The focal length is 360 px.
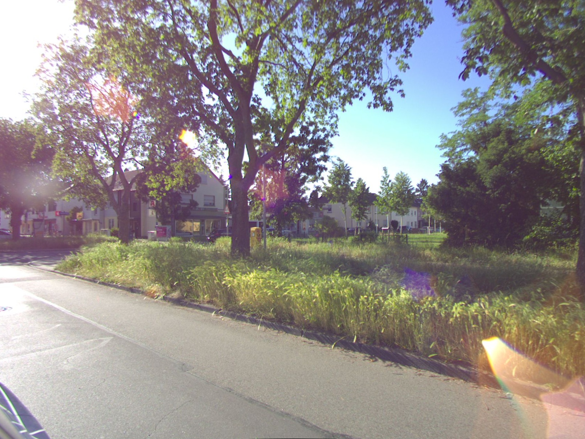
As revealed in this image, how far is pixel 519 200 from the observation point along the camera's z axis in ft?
47.7

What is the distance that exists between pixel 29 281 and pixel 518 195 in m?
17.7

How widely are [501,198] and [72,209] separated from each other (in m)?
69.4

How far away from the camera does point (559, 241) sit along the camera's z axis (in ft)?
43.0

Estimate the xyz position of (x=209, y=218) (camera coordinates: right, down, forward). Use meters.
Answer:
(-10.99, -0.16, 48.62)

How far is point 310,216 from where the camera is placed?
23.2 m

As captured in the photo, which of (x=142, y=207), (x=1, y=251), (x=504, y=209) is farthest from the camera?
(x=142, y=207)

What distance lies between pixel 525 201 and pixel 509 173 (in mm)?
1516

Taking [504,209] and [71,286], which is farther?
[504,209]

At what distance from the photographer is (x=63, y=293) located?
9.15 metres

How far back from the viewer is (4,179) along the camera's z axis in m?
27.6

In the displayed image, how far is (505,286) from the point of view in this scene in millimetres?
5995

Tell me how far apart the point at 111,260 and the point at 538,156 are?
52.5ft

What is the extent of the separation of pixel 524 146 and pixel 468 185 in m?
2.50

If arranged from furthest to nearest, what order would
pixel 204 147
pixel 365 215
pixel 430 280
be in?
pixel 365 215 → pixel 204 147 → pixel 430 280

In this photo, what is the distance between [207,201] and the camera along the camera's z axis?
159 feet

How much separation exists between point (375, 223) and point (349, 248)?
206 feet

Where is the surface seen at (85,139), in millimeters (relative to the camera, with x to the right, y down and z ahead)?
(-8931, -3349, 15839)

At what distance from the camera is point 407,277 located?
21.7 feet

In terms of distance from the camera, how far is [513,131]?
50.3ft

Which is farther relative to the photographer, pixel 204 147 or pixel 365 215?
pixel 365 215

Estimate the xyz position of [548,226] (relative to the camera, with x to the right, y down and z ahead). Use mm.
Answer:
(9349, 262, 13183)

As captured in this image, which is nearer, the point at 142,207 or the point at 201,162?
the point at 201,162
